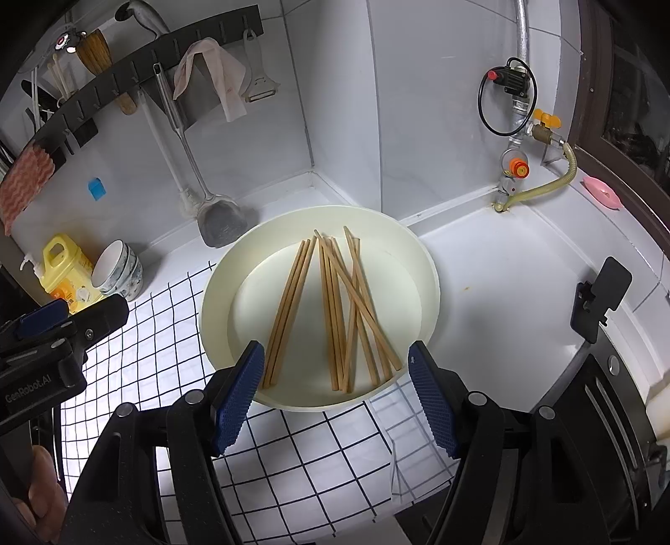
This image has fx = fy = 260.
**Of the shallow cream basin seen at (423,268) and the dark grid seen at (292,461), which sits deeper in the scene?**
The shallow cream basin.

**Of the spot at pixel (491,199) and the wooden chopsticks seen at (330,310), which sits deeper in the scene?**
The spot at pixel (491,199).

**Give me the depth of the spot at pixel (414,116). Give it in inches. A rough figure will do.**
10 inches.

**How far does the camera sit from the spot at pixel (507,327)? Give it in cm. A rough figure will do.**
30 centimeters.

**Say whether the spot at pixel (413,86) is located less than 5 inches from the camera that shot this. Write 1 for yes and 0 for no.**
0

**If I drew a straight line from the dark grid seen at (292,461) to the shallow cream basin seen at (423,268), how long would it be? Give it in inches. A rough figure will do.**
11 inches.

